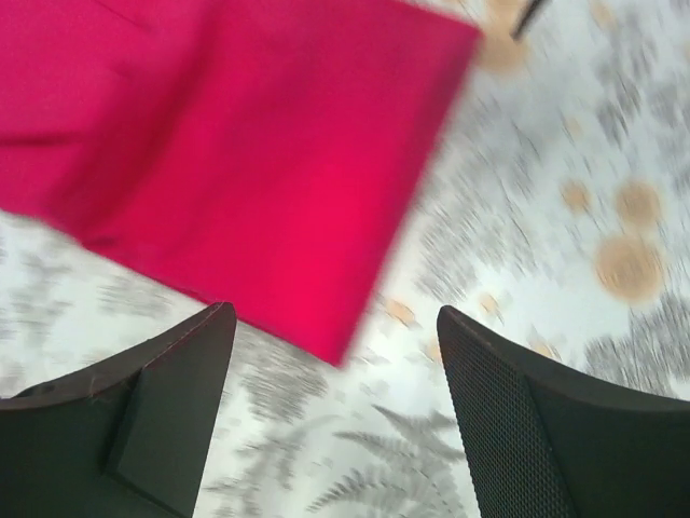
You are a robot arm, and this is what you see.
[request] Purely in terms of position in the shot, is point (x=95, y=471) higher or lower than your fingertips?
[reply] lower
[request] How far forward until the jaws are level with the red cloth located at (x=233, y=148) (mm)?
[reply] 153 mm
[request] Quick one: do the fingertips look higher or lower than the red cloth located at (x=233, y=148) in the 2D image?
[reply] lower
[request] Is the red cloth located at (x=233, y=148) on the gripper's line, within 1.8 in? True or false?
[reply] false
